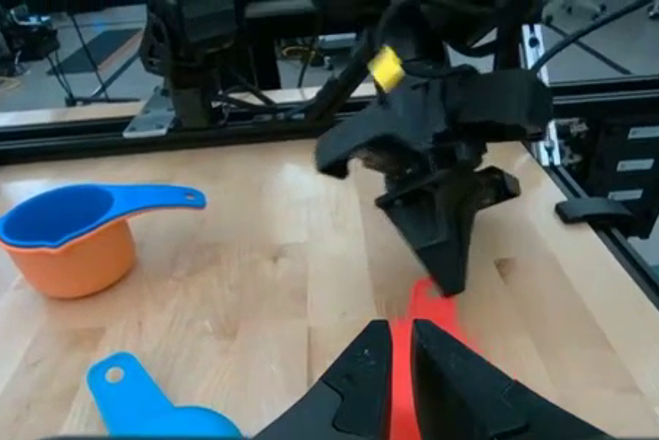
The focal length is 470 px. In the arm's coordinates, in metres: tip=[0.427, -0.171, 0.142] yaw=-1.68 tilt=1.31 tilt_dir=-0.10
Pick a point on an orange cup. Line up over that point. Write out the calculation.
Orange cup: pixel (66, 239)
Going straight down, the gripper lands: below the image
Error right in the image ≈ -0.204 m
Error up in the image ≈ 0.185 m
Image right, in the arm's axes = (cos(yaw), sin(yaw)) = (cos(-1.68), sin(-1.68)) = (-0.109, -0.994)
Image up, in the arm's axes = (-sin(yaw), cos(yaw)) = (0.994, -0.109)
Move = error right × image right + error up × image up = -0.204 × (-0.109, -0.994) + 0.185 × (0.994, -0.109) = (0.206, 0.183) m
Target = tip + move = (0.427, -0.171) + (0.206, 0.183) = (0.633, 0.012) m
Length of the move = √(0.206² + 0.183²) = 0.276 m
Lined up already (within 0.02 m)? 0.276 ≥ 0.02, so no
